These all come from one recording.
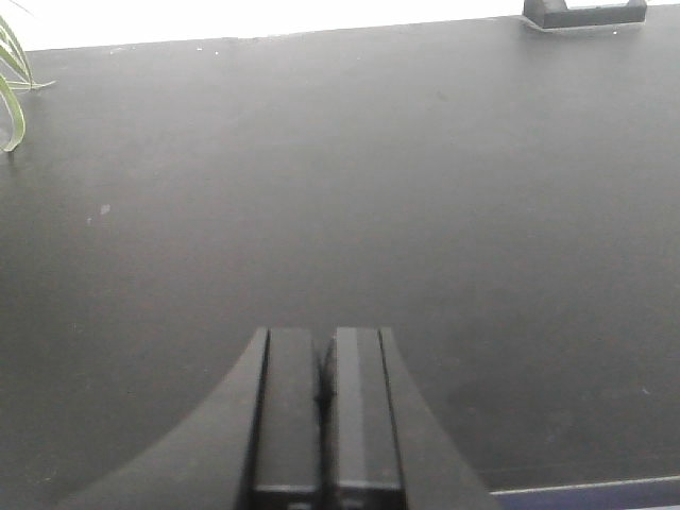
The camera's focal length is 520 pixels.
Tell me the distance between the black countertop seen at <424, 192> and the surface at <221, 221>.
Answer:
16.3 centimetres
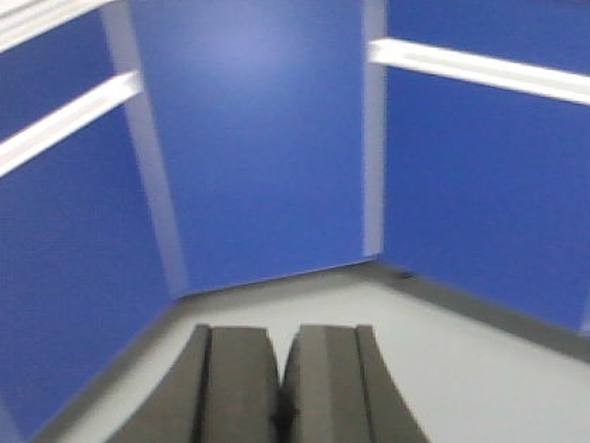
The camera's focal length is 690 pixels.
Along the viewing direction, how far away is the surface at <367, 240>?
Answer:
Depth: 131.6 centimetres.
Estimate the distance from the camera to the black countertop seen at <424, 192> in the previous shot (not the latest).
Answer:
The black countertop seen at <424, 192> in the previous shot (not the latest) sits about 42.4 centimetres away.
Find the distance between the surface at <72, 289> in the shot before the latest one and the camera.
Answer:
About 35.2 centimetres from the camera.
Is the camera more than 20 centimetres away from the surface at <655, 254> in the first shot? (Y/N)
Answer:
Y
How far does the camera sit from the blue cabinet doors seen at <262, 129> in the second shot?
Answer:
Maybe 110.3 centimetres.
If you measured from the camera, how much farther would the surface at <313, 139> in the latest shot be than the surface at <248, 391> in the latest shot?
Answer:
Looks like 104.2 centimetres.
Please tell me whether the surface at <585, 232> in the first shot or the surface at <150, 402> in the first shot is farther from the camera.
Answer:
Probably the surface at <585, 232> in the first shot.
